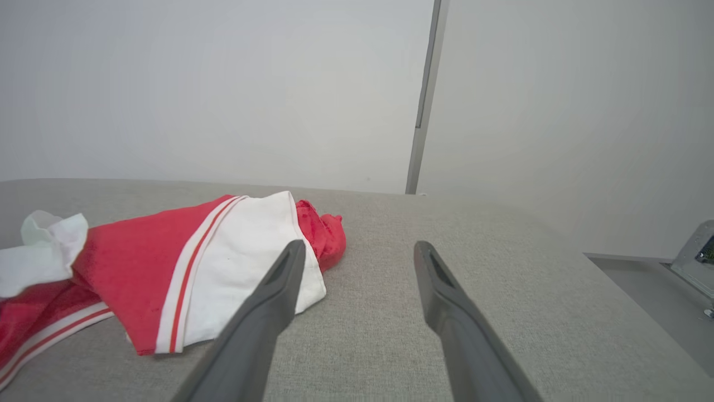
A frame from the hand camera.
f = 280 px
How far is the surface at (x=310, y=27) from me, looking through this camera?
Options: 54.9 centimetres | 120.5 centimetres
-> 54.9 centimetres
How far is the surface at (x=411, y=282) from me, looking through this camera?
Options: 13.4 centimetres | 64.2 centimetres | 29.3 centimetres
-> 29.3 centimetres
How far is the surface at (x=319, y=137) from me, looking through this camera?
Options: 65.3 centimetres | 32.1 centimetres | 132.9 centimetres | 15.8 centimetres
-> 65.3 centimetres
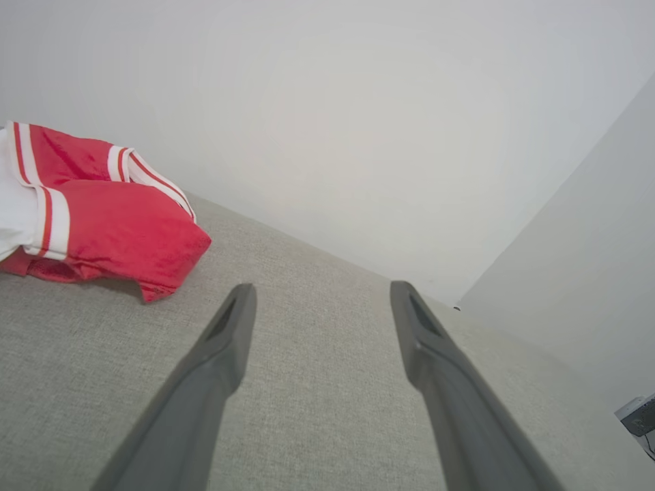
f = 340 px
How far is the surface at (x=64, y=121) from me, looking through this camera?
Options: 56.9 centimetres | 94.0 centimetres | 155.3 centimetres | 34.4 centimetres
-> 56.9 centimetres
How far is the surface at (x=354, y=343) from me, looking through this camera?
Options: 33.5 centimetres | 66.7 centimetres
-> 33.5 centimetres
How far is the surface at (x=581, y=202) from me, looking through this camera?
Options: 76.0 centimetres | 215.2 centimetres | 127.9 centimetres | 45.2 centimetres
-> 76.0 centimetres
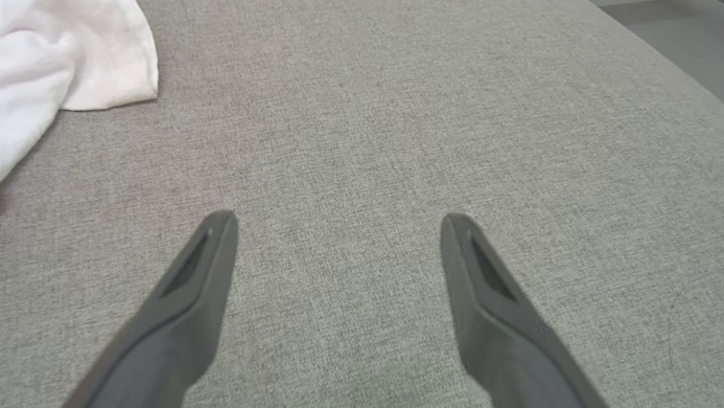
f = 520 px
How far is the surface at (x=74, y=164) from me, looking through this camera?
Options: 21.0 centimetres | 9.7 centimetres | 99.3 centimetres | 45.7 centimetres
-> 21.0 centimetres
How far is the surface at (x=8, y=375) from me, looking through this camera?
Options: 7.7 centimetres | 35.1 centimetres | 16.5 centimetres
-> 16.5 centimetres
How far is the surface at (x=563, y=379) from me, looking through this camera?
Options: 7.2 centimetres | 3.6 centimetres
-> 7.2 centimetres
